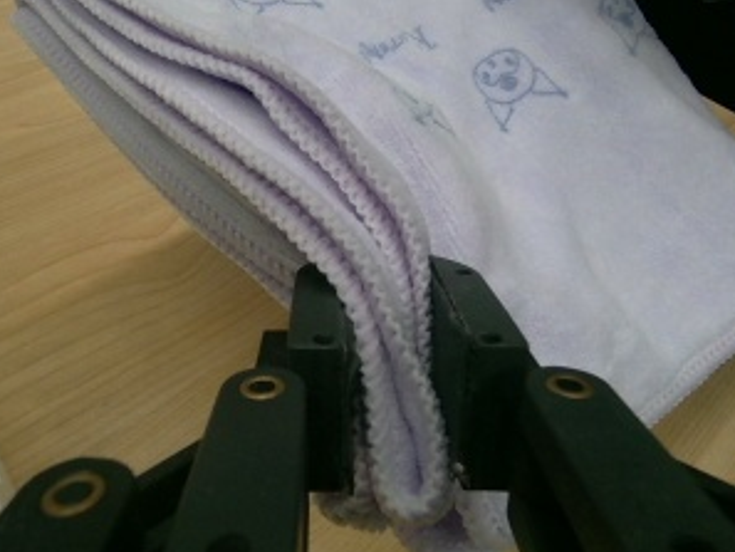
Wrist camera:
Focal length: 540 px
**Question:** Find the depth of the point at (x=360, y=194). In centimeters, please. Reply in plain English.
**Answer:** The range from the camera to the point at (x=360, y=194) is 9.5 cm.

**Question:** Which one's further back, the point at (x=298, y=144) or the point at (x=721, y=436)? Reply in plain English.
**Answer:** For the point at (x=298, y=144) versus the point at (x=721, y=436), the deeper object is the point at (x=721, y=436).

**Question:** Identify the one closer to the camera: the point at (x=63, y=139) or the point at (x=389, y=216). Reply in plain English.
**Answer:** Measured from the camera, the closer of the point at (x=63, y=139) and the point at (x=389, y=216) is the point at (x=389, y=216).

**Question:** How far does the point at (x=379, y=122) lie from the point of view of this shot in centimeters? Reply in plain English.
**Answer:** Relative to the camera, the point at (x=379, y=122) sits at a depth of 11.1 cm.

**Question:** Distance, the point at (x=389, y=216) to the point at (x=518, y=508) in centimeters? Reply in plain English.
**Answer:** The straight-line distance between the point at (x=389, y=216) and the point at (x=518, y=508) is 5.0 cm.

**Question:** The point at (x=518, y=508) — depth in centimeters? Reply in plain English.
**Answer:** The estimated depth of the point at (x=518, y=508) from the camera is 7.6 cm.

